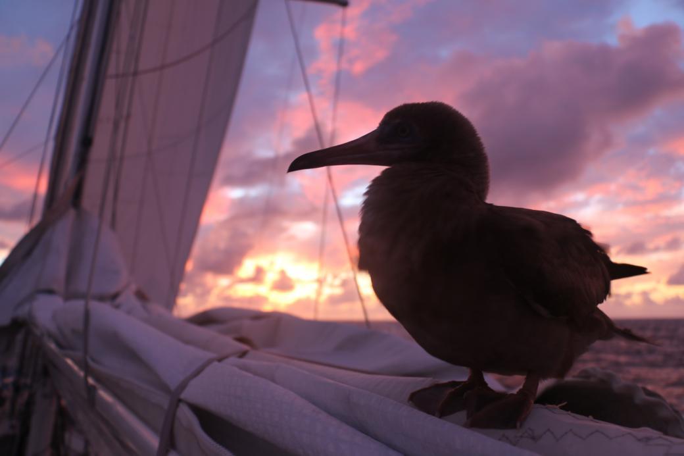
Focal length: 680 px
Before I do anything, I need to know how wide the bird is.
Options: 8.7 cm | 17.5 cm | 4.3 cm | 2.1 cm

17.5 cm

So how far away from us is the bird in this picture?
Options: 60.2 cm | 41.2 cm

60.2 cm

